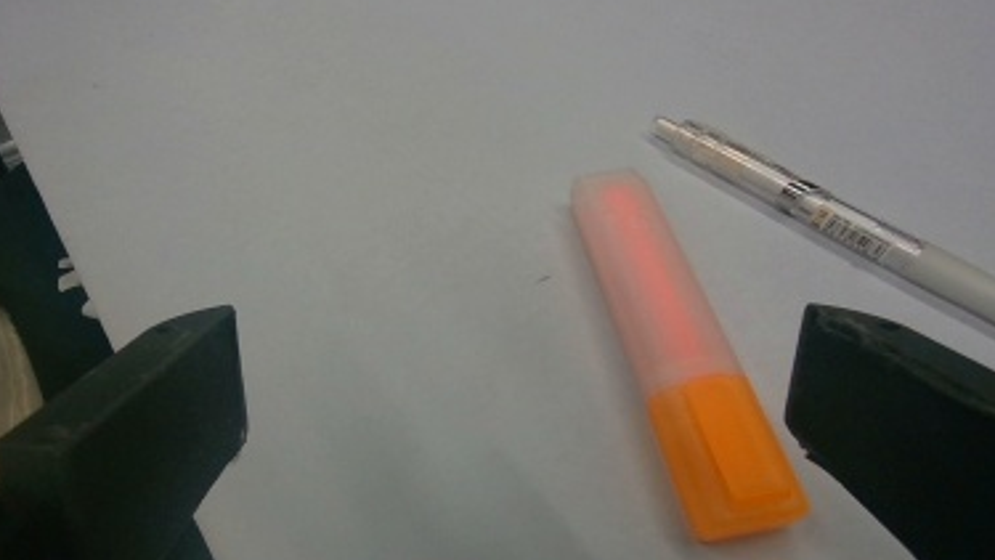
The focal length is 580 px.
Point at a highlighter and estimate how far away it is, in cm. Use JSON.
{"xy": [683, 354], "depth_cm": 15.4}
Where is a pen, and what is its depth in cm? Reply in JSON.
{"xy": [831, 218], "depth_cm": 18.8}
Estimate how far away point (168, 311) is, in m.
0.19
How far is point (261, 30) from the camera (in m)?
0.28
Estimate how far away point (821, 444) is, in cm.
8.7
